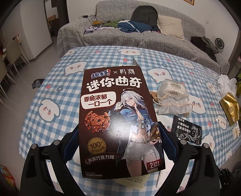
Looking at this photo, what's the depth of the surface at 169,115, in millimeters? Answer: The surface at 169,115 sits about 226 millimeters away.
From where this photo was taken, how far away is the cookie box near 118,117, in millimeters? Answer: I'd say 98 millimeters.
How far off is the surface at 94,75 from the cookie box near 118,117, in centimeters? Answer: It's about 7.3 centimeters.
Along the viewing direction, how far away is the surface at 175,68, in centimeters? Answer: Close to 35.3 centimeters.
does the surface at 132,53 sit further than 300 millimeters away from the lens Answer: Yes
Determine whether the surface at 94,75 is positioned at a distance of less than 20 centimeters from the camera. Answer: Yes
